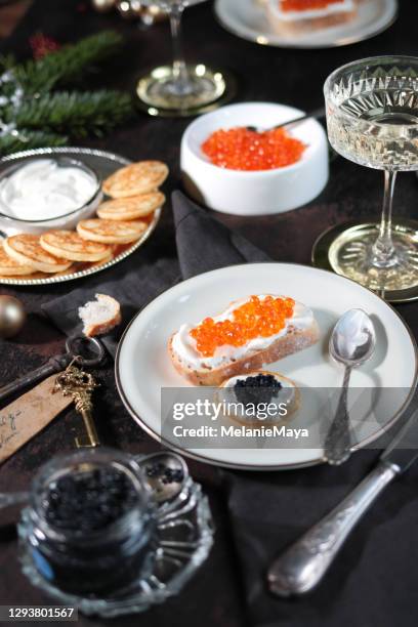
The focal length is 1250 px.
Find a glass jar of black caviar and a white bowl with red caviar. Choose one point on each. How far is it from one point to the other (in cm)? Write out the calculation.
Glass jar of black caviar: pixel (91, 523), depth: about 70.4 cm
White bowl with red caviar: pixel (256, 151), depth: about 102.6 cm
Gap across the image: about 27.3 cm
Depth gap = 102.6 - 70.4 = 32.2 cm
Straight-line distance = sqrt(gap across the image^2 + depth gap^2) = sqrt(27.3^2 + 32.2^2) = 42.2 cm
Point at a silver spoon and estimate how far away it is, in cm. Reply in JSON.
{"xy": [348, 354], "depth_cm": 84.7}
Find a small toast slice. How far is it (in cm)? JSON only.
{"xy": [245, 353], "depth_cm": 84.2}
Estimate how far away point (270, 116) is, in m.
1.084
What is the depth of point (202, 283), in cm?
90.4
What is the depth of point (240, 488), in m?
0.775
